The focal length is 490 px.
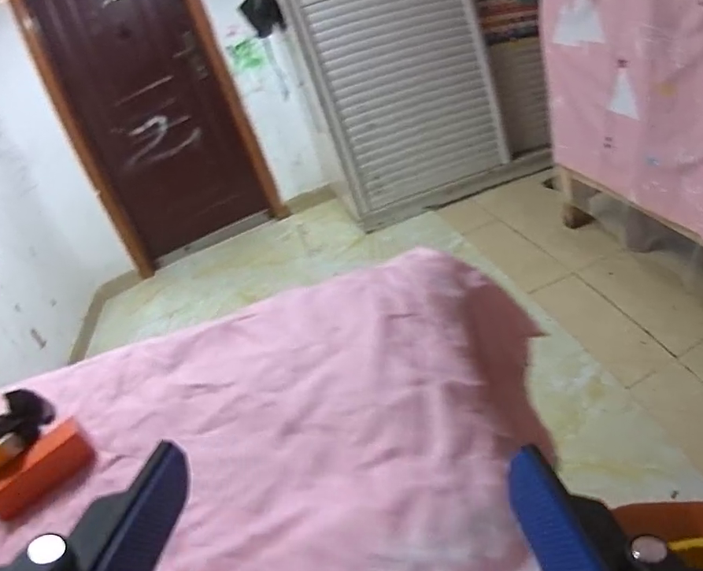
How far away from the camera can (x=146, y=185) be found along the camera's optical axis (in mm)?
2408

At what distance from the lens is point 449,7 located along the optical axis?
176.0 centimetres

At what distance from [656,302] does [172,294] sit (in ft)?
6.807

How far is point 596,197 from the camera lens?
5.015 feet

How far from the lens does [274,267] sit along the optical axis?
2148 mm

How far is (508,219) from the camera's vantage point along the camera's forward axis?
1890 mm

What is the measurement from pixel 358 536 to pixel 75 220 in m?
2.666

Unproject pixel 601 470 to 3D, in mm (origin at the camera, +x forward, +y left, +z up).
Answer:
(892, -544, -388)

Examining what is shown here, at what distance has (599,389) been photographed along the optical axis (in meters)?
1.076

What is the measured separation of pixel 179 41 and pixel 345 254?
4.575 feet

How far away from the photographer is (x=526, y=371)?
384mm

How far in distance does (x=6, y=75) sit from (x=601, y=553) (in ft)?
9.186

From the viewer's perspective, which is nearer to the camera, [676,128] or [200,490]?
[200,490]

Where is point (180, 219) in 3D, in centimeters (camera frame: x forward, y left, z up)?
(254.3, 93.5, 37.6)

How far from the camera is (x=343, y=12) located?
5.529ft

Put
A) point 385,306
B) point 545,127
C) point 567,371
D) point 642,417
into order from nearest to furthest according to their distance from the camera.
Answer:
point 385,306 < point 642,417 < point 567,371 < point 545,127

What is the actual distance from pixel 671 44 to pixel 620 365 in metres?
0.862

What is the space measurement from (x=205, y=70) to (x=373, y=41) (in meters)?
0.942

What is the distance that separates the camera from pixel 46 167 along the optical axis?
84.51 inches

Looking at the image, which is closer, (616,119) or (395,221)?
(616,119)

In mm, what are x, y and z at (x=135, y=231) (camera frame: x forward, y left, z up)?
(2472, 1184, 317)

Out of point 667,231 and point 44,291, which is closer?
point 667,231

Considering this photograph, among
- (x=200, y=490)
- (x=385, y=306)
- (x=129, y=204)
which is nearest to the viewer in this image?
(x=200, y=490)
